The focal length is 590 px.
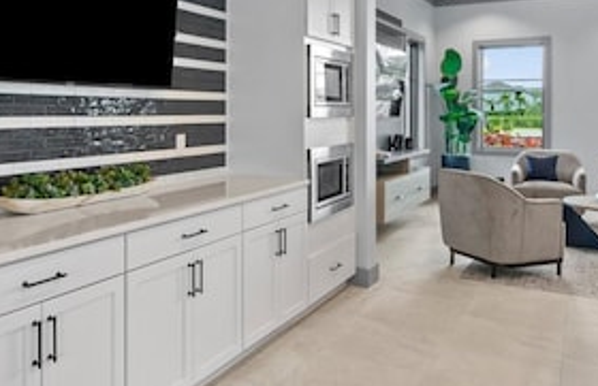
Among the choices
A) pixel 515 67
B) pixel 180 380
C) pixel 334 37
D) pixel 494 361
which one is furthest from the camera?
pixel 515 67

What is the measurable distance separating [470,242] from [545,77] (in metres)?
4.46

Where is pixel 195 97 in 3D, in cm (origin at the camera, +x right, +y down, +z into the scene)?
(-64, -60, 355)

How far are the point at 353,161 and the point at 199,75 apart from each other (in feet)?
4.65

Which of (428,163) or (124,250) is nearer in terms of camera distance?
(124,250)

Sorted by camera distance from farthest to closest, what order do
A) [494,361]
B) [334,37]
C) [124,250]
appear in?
[334,37], [494,361], [124,250]

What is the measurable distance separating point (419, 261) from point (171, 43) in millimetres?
3120

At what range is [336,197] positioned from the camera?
13.6ft

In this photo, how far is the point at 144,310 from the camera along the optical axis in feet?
7.91

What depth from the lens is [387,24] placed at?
6446 millimetres

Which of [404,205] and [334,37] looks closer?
[334,37]

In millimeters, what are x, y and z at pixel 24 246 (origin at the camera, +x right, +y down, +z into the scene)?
(-864, 159, 1857)

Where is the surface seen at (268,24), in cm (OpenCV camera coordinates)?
(-20, -109, 366)

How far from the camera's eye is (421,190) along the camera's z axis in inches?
292

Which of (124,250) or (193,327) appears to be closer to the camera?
(124,250)

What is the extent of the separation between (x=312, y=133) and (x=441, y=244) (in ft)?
8.76

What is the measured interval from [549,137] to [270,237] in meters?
6.31

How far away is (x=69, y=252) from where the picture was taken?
2027mm

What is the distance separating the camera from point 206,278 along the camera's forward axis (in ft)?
9.15

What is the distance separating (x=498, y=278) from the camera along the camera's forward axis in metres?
4.81

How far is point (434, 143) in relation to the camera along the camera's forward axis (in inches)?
357

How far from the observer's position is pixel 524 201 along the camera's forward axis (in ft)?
15.1

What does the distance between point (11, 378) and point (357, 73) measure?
3.16 meters
